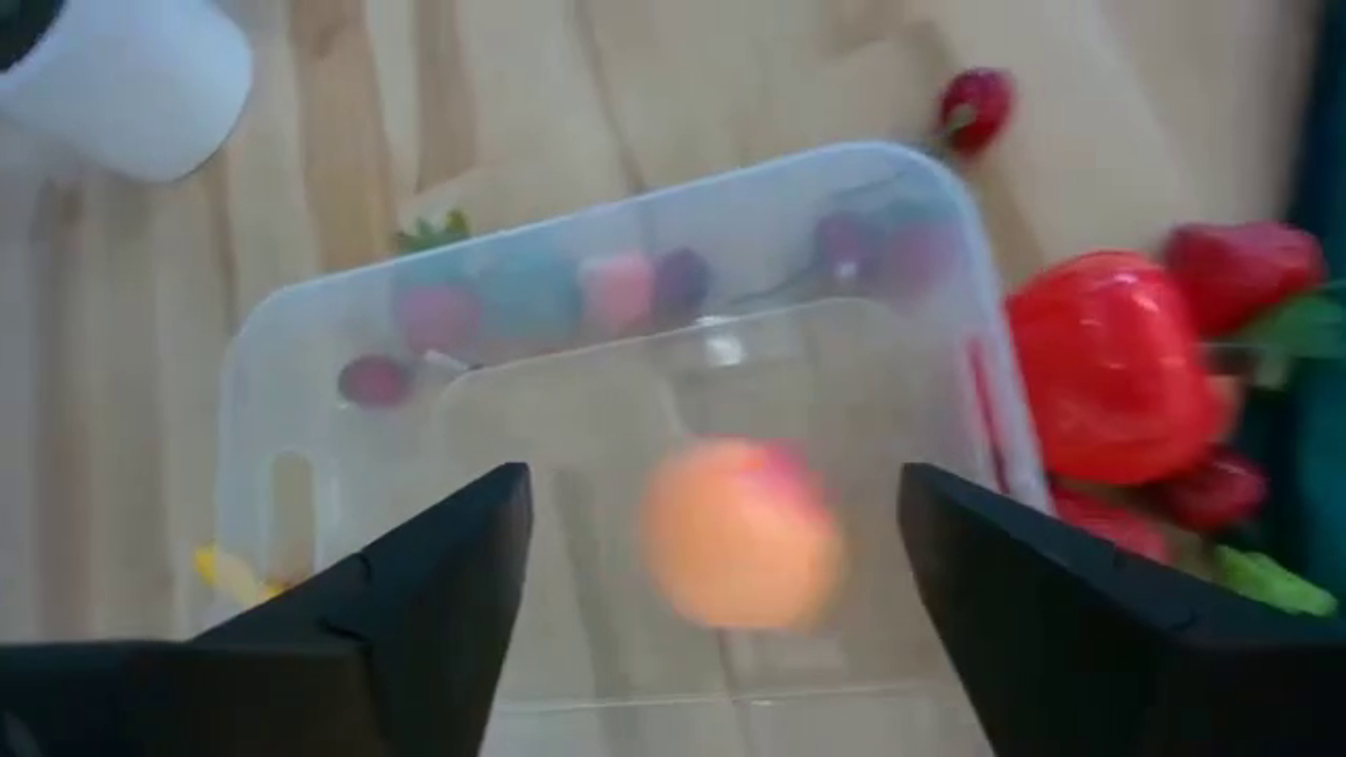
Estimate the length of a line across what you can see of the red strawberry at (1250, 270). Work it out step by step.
True size ≈ 2.3 cm
Endpoints: (1228, 225), (1269, 308)
Size in the image = √((1269 − 1228)² + (308 − 225)²) = 93 px
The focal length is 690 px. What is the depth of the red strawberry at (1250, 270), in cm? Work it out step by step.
Distance = focal length × true size ÷ size in the image = 690 × 2.3 ÷ 93 = 17.1 cm
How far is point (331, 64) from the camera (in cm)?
31.5
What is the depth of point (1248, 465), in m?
0.17
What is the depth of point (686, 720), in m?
0.21
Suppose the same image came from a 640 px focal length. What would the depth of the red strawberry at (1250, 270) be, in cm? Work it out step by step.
Distance = focal length × true size ÷ size in the image = 640 × 2.3 ÷ 93 = 15.8 cm
